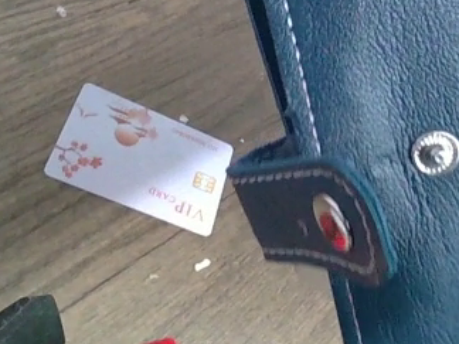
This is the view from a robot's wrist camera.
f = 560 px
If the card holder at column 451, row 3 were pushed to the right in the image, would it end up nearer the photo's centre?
no
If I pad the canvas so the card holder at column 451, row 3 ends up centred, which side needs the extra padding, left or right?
right
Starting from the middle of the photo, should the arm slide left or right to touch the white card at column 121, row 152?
left
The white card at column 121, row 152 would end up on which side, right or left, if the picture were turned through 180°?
right
